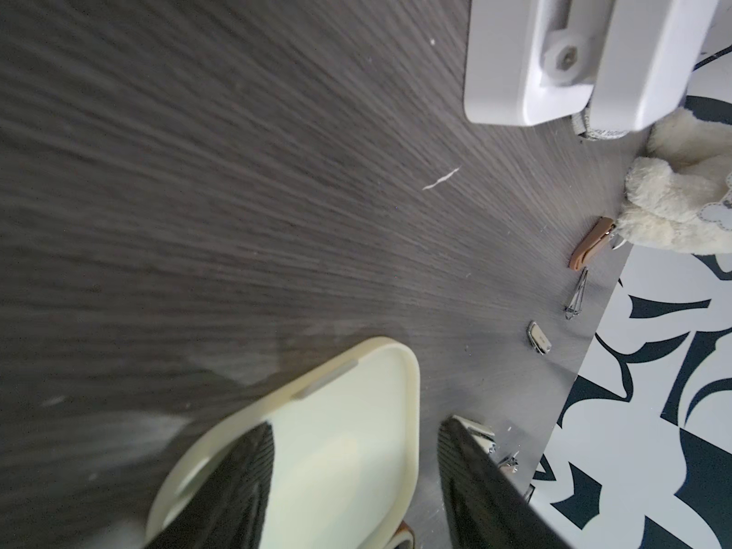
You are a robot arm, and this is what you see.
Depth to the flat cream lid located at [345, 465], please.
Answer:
12 cm
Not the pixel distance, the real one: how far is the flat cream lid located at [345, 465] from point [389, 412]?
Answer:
3 cm
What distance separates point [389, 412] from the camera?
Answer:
14 cm
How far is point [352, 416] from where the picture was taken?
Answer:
12 cm
